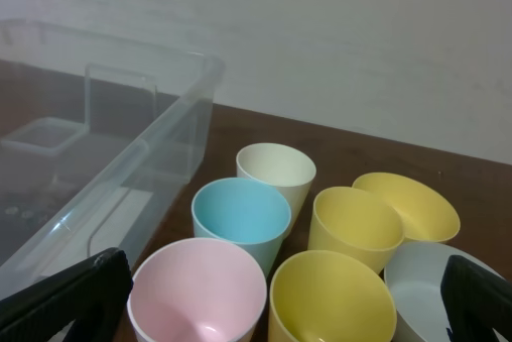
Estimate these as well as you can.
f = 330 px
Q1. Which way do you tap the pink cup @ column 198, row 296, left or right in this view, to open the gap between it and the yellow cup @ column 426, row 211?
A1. left

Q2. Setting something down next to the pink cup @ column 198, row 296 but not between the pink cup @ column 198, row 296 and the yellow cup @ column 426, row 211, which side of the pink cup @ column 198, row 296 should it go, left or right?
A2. left

